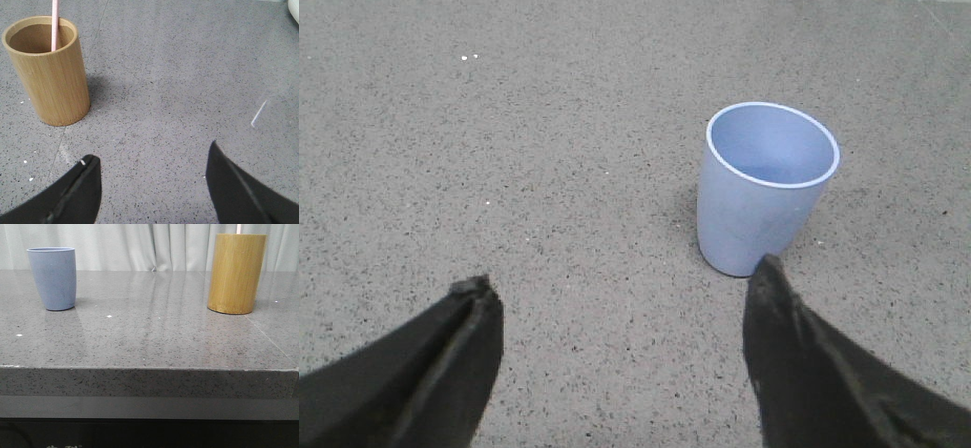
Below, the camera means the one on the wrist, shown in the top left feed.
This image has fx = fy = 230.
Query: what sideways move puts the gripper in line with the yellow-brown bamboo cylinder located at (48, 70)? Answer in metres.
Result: 0.115 metres left.
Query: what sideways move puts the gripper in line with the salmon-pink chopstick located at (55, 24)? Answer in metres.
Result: 0.119 metres left.
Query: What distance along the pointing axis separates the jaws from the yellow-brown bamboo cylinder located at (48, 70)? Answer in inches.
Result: 6.2 inches.
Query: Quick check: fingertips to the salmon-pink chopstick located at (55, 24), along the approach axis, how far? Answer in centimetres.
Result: 20.5 centimetres.
